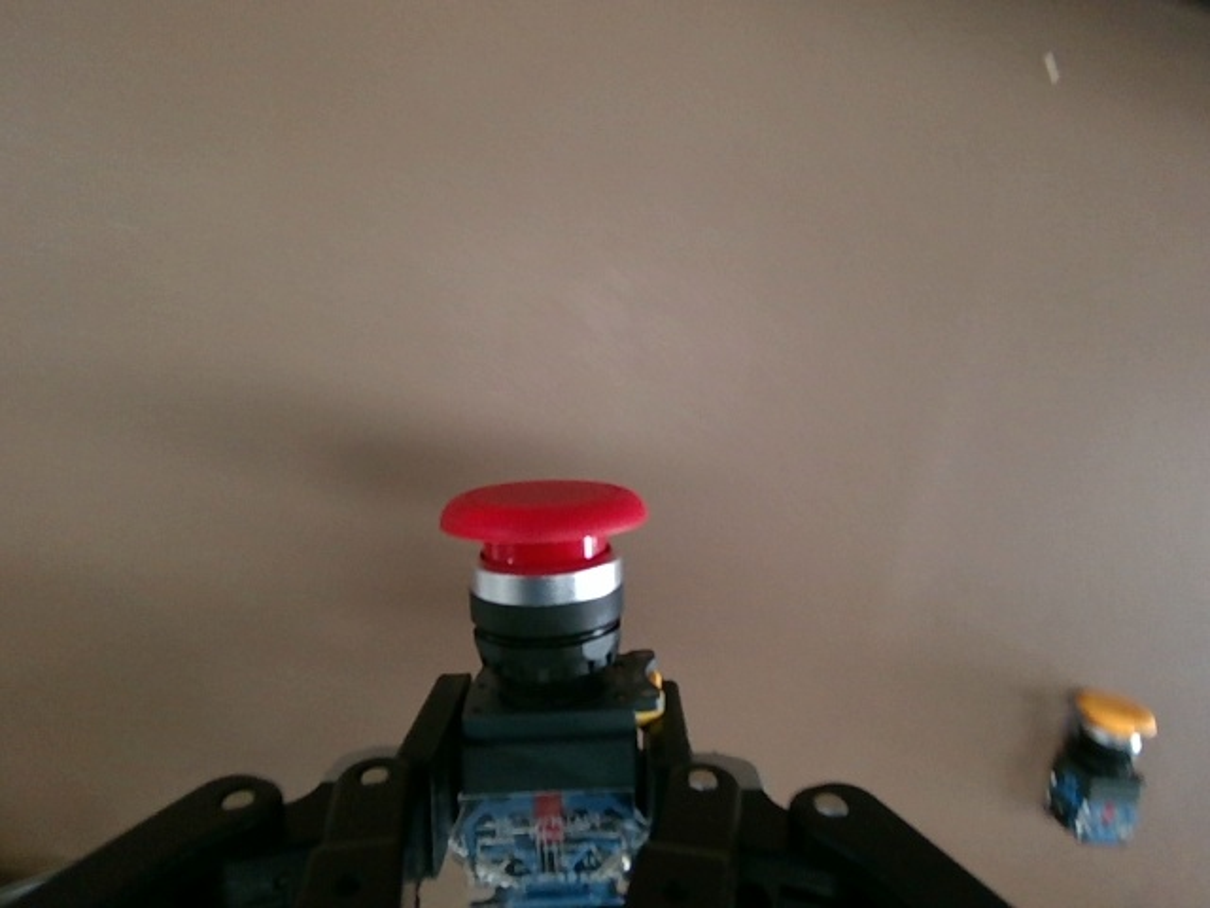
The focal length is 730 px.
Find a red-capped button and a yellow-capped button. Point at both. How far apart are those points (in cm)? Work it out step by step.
Red-capped button: at (549, 524), depth ≈ 13.1 cm
Yellow-capped button: at (1106, 714), depth ≈ 42.0 cm
Gap in the image plane ≈ 32.9 cm
Depth gap = 42.0 - 13.1 = 28.9 cm
Straight-line distance = sqrt(gap in the image plane^2 + depth gap^2) = sqrt(32.9^2 + 28.9^2) = 43.8 cm
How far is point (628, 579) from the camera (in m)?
0.402
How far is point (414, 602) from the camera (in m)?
0.390
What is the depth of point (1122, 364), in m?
0.418
